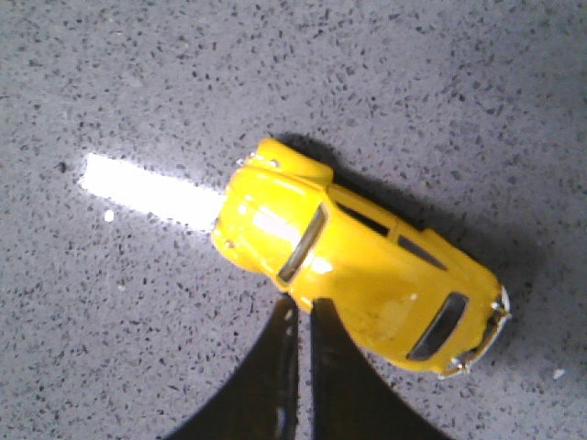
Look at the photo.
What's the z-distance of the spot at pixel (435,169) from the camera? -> 168mm
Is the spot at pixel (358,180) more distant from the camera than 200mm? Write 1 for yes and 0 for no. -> 0
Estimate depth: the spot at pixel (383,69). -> 167mm
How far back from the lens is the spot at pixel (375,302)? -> 140mm
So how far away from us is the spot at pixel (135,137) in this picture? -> 187mm
